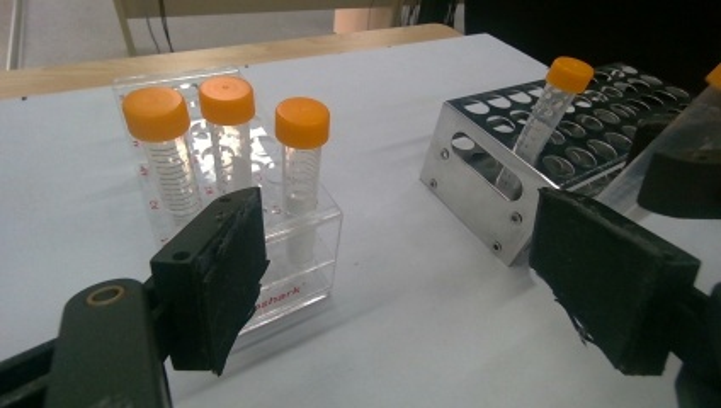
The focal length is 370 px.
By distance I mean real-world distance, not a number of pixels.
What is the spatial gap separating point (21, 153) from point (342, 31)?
2.135 metres

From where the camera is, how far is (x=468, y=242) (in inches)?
10.44

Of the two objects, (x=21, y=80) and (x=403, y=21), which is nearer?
(x=21, y=80)

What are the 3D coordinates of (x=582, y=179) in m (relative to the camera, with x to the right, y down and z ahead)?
(0.132, -0.014, 0.216)

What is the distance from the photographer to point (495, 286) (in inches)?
9.47

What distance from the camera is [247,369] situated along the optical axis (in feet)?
0.602

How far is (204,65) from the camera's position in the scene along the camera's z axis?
1.427 feet

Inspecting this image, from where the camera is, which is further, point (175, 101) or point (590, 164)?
point (590, 164)

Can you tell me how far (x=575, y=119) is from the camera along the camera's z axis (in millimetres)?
263

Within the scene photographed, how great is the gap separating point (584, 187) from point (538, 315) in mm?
84

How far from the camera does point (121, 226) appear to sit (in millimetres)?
236

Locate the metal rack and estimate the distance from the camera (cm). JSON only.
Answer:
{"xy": [475, 170], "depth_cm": 25.6}

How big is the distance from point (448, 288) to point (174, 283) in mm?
197

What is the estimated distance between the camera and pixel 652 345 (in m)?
0.066

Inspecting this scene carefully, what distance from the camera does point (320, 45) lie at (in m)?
0.519

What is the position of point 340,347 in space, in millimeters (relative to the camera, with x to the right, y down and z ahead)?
(-10, 78, 198)

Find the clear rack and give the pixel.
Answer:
(289, 281)

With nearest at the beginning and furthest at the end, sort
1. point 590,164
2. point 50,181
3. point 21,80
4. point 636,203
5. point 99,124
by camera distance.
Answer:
point 636,203 → point 590,164 → point 50,181 → point 99,124 → point 21,80

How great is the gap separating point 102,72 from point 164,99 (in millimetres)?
357
